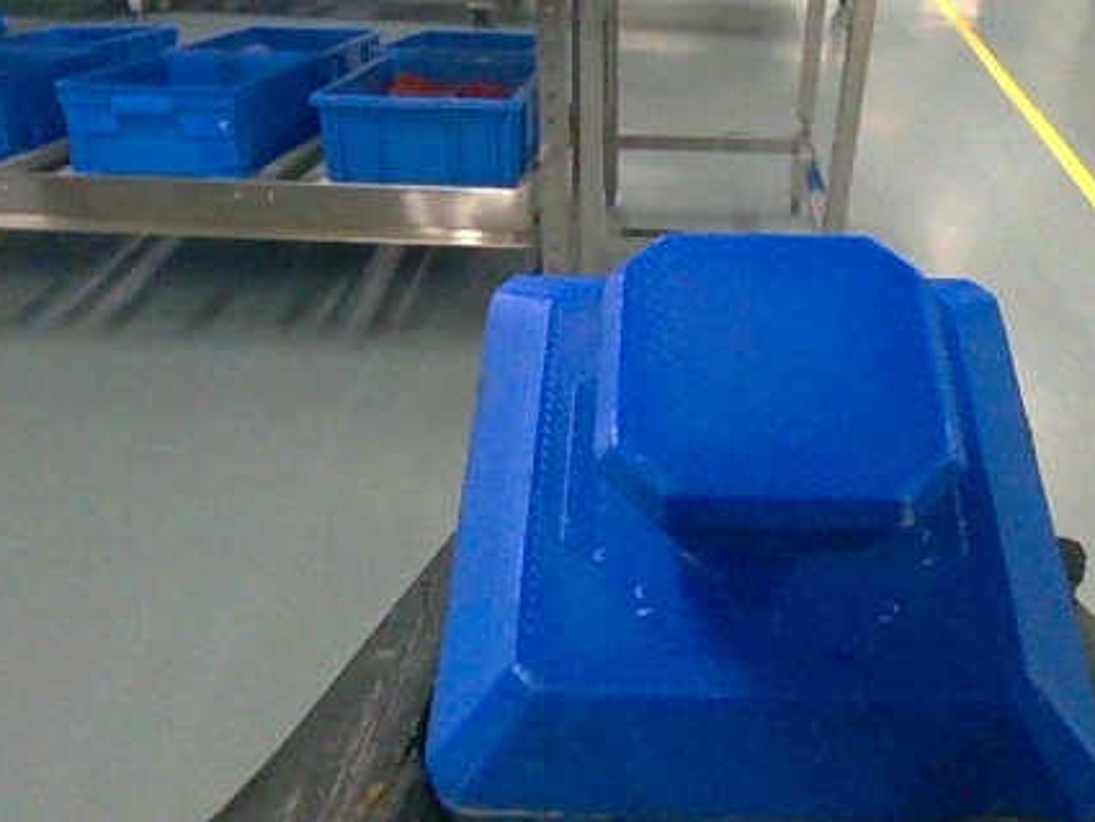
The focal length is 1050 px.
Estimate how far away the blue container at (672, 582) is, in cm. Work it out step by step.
Real size ≈ 4.1 cm
Endpoints: (454, 582), (1065, 582)
Size in pixels = 1065 - 454 = 611 px
Distance from the camera = focal length * real size / size in pixels = 1050 * 4.1 / 611 = 7.0 cm
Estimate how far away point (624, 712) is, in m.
0.063
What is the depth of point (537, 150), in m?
1.927
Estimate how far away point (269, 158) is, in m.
1.928
